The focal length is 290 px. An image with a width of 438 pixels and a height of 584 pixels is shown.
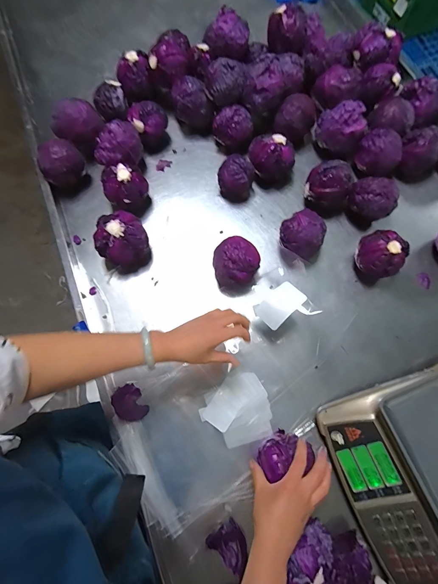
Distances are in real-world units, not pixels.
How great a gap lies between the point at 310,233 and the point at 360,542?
24.04 inches

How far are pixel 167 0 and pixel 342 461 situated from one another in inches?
58.89

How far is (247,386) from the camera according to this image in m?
0.621

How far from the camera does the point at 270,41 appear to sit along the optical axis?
2.611ft

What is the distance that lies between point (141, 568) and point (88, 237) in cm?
66.7

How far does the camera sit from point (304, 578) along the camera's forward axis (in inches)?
17.70

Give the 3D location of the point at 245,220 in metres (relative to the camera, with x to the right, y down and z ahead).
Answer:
(0.071, -0.187, 0.754)

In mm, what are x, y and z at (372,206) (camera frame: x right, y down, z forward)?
(359, -199, 670)

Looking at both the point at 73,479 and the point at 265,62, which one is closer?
the point at 73,479

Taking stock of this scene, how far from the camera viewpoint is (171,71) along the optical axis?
2.600 feet

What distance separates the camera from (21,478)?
0.247 meters

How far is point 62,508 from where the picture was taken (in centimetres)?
25.5

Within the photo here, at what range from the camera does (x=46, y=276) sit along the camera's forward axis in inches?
61.88

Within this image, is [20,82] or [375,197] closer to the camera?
[375,197]

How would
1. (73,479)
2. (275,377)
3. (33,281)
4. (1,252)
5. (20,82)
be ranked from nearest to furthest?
(73,479) → (275,377) → (20,82) → (33,281) → (1,252)

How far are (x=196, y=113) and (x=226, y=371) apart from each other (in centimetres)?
68.9

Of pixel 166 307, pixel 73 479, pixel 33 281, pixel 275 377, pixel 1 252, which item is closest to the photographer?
pixel 73 479

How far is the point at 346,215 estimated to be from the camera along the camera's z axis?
75.8 centimetres

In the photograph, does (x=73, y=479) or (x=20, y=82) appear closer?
(x=73, y=479)

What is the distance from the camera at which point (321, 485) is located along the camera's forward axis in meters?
0.458

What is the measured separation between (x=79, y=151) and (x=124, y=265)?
1.062ft

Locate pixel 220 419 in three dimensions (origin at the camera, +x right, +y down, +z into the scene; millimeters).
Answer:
(3, 266, 601)

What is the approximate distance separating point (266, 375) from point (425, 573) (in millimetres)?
406
